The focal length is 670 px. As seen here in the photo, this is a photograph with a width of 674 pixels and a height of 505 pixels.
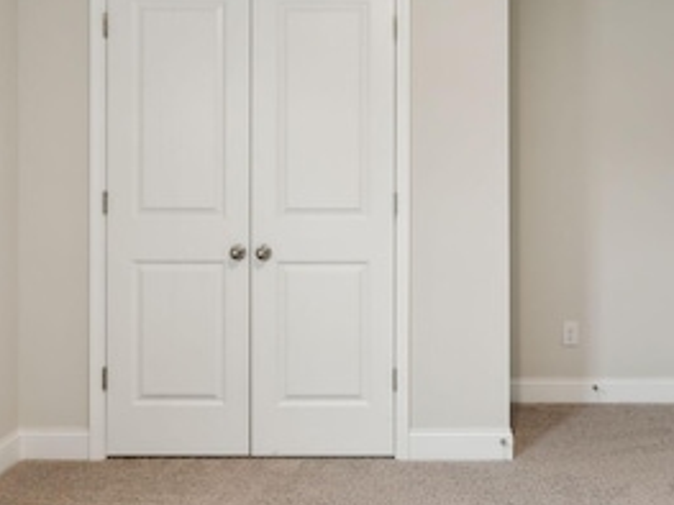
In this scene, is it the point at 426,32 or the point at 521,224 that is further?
the point at 521,224

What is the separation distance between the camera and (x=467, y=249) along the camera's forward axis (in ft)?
9.21

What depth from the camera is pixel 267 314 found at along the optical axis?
2944mm

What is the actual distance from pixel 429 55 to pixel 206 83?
3.11 feet

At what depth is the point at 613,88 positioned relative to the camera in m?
3.33

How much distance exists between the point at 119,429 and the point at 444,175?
1.74 metres

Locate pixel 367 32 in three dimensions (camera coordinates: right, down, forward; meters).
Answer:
(0.14, -0.94, 2.75)

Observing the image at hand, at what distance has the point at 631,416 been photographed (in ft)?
10.7

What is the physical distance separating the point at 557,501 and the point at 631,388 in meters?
1.25

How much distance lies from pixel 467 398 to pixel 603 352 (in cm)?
105

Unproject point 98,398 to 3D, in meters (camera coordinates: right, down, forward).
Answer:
(-0.96, 0.59, 3.06)

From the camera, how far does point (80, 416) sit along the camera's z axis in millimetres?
3088

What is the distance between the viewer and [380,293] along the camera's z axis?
2.88m

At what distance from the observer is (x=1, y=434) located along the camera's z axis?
3015 millimetres

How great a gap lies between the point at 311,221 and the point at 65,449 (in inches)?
55.3

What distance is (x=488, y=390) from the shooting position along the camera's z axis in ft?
9.31

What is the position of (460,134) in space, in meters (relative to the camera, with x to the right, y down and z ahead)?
(0.53, -0.51, 2.75)

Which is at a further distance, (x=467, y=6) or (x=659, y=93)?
(x=659, y=93)

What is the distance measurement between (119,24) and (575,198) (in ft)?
7.69

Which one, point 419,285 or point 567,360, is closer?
point 419,285

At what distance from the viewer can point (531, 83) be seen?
338 centimetres
